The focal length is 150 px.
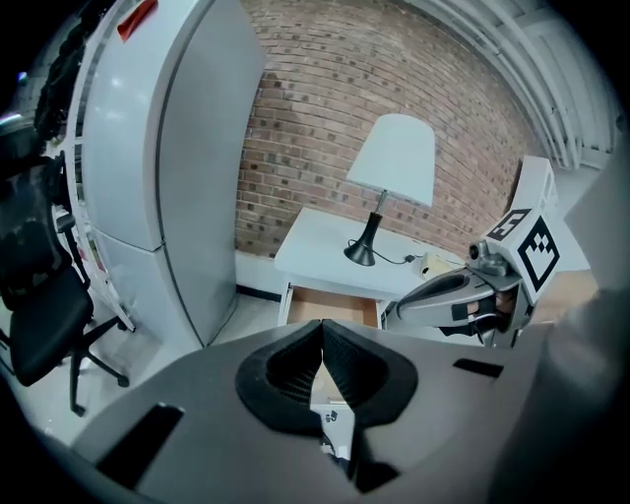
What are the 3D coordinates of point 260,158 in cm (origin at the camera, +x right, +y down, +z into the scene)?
(-32.0, -50.2, 71.3)

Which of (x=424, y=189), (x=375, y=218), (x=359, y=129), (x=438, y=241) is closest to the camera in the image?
(x=424, y=189)

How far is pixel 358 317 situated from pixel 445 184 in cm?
101.5

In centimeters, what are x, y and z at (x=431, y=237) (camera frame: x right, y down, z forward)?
(83.9, -9.2, 94.9)

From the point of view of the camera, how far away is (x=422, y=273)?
42.0 cm

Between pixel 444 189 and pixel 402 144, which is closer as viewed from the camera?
pixel 402 144

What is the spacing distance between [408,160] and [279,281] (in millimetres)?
1011

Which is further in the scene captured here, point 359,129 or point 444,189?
point 444,189

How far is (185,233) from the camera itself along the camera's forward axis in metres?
0.42

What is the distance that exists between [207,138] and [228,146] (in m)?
0.16

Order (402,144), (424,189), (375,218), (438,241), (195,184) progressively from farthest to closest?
1. (438,241)
2. (195,184)
3. (375,218)
4. (424,189)
5. (402,144)

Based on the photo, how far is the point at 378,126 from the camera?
0.25 metres

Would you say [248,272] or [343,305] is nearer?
[343,305]

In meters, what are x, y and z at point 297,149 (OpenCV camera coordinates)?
(-0.111, -0.539, 0.700)

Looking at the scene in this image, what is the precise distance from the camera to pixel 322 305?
0.53 meters

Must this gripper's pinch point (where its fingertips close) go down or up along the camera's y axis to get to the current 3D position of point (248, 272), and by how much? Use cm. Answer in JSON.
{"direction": "down", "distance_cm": 10.6}

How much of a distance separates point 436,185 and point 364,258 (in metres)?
0.87

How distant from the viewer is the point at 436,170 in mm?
735

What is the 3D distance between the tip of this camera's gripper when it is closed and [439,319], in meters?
0.12

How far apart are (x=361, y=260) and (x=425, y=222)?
2.724 feet

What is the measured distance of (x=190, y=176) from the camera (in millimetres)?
366

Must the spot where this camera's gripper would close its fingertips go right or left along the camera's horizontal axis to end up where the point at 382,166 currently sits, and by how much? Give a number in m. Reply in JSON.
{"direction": "right", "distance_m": 0.116}

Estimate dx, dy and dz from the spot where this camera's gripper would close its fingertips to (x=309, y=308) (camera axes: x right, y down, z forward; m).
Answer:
(-0.040, 0.156, 0.398)

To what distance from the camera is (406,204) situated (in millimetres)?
841

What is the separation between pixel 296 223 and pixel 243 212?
19.56 inches

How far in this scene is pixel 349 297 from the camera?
0.50 meters

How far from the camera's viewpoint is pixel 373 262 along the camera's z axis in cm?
41.5
